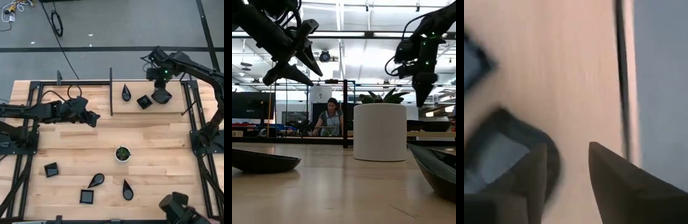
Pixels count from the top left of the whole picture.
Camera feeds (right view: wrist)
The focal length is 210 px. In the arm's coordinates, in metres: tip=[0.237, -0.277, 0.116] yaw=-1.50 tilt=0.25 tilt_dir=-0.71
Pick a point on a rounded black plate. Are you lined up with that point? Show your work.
Rounded black plate: at (497, 158)
Going straight down, the gripper lands at: (546, 120)
Error right in the picture ~ -0.044 m
Error up in the picture ~ -0.033 m
Picture right, in the arm's axes = (cos(yaw), sin(yaw)) = (cos(-1.50), sin(-1.50)) = (0.071, -0.997)
Picture up, in the arm's axes = (-sin(yaw), cos(yaw)) = (0.997, 0.071)
Move = error right * picture right + error up * picture up = -0.044 * (0.071, -0.997) + (-0.033) * (0.997, 0.071) = (-0.036, 0.042) m
Goal = tip + move = (0.237, -0.277) + (-0.036, 0.042) = (0.201, -0.235) m
Length of the move = sqrt((-0.036)**2 + 0.042**2) = 0.055 m
Lined up (within 0.02 m)? 0.055 >= 0.02, so no
